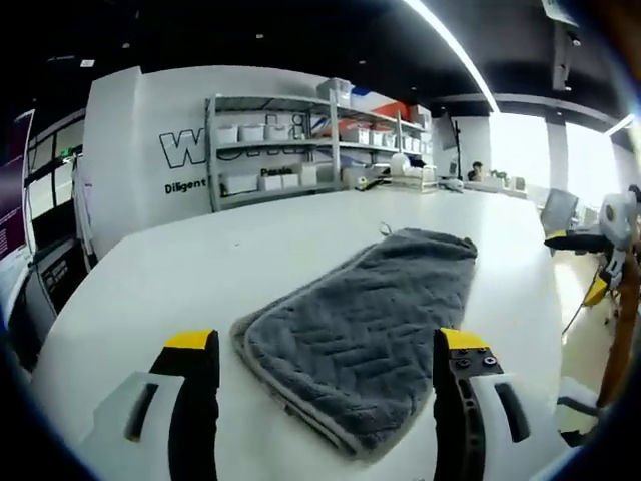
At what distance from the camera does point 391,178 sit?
138.7cm

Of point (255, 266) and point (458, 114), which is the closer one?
point (255, 266)

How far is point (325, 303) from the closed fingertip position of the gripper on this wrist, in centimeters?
8.1

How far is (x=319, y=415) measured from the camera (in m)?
0.09

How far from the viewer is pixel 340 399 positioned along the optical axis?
10.1cm

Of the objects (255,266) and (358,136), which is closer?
(255,266)

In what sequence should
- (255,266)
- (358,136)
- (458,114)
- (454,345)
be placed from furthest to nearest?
(458,114) > (358,136) > (255,266) > (454,345)

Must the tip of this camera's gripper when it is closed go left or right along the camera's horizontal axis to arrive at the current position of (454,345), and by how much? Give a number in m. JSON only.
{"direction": "right", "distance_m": 0.064}

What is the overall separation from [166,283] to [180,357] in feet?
1.01

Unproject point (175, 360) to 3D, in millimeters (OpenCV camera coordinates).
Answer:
(-67, 54, 66)

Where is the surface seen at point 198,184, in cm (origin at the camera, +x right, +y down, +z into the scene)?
(-154.4, -67.2, 220.5)

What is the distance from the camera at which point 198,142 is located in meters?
2.06

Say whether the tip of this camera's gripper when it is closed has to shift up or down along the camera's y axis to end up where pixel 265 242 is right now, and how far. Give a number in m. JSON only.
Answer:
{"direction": "up", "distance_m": 0.046}

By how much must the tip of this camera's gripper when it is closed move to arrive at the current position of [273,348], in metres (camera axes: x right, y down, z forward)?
(-0.037, 0.033, 0.021)

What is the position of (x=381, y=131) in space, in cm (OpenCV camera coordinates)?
(113.4, -219.3, 381.5)

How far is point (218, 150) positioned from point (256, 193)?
2.640ft

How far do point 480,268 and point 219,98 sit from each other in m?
2.42

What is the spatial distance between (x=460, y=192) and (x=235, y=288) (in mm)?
1573

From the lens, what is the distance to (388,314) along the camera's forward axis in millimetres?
180

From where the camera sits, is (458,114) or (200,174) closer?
(200,174)

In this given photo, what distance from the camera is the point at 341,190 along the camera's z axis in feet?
9.09

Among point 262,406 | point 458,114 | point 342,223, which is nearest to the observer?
point 262,406

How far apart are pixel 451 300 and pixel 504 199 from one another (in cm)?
152.8

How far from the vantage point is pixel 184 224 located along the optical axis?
0.74 metres

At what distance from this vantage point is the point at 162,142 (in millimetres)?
1758

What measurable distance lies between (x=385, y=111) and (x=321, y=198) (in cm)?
409.5

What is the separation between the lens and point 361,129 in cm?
284.8
